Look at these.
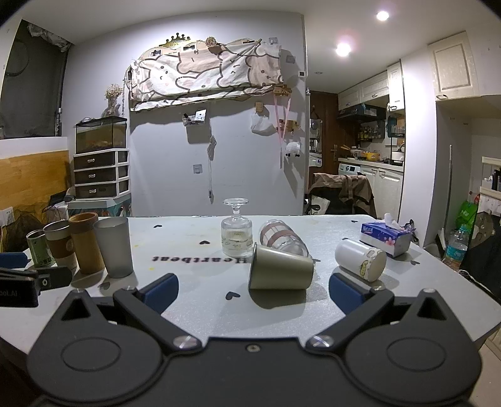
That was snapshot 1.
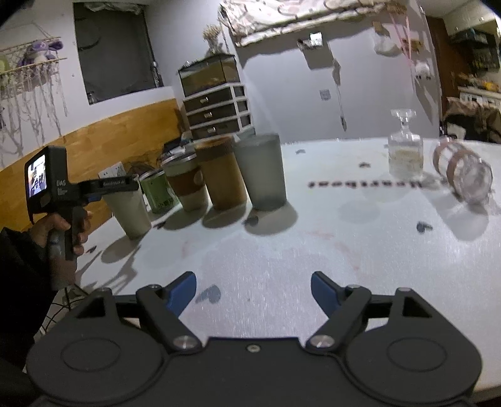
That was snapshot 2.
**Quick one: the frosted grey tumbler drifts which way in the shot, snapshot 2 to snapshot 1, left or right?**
left

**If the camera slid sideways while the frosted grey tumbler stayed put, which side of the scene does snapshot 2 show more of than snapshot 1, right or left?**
left

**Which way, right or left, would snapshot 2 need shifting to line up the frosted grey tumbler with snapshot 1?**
left

